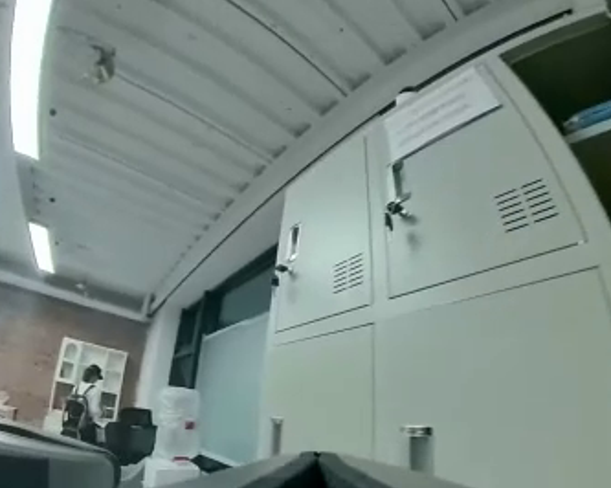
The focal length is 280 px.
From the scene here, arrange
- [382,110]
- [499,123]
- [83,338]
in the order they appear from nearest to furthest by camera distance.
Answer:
1. [499,123]
2. [382,110]
3. [83,338]

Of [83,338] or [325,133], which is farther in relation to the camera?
[83,338]

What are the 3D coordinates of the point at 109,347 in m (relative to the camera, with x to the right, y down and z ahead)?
(-3.261, 1.513, 3.818)

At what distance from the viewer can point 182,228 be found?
286.7 cm

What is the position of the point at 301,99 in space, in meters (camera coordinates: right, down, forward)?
(-0.027, -0.891, 1.713)

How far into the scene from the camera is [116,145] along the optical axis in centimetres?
197.8

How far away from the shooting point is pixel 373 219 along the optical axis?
0.496m

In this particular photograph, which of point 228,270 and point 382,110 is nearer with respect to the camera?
point 382,110

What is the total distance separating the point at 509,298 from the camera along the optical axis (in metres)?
0.261

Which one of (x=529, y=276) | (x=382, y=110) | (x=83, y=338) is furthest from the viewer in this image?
(x=83, y=338)

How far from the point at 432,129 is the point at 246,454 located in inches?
86.68

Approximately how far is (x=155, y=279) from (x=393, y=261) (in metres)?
4.247

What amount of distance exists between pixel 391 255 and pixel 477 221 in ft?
0.451

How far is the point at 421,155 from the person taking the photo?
47.5 cm

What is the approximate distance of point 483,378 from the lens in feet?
0.783

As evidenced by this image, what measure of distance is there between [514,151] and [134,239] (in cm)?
350.9

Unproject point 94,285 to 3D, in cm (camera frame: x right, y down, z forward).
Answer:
(-355.3, 50.6, 407.1)

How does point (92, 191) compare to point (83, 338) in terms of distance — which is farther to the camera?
point (83, 338)

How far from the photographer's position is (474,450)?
20.4 centimetres

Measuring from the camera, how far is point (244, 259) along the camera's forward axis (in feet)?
9.127

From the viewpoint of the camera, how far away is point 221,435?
2.005 metres

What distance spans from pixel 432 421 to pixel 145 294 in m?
5.119

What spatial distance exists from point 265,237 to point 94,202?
180.0 centimetres
